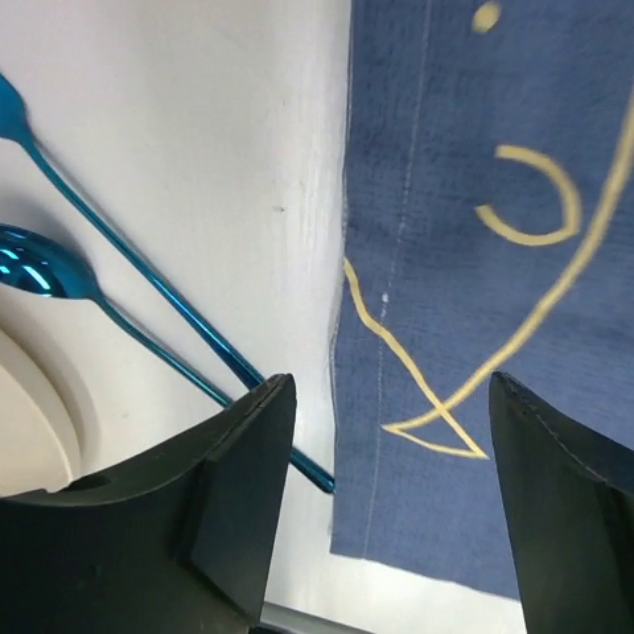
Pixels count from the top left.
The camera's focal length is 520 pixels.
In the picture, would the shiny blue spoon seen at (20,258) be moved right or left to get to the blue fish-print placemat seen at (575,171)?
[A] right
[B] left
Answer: A
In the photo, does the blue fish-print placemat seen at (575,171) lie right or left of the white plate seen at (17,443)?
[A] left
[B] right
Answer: B
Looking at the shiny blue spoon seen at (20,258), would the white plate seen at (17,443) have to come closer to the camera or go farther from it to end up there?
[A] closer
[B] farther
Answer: A
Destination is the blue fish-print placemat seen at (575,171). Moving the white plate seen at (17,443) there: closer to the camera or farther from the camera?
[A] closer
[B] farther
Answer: A
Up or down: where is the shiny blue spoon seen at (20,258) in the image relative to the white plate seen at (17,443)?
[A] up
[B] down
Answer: A
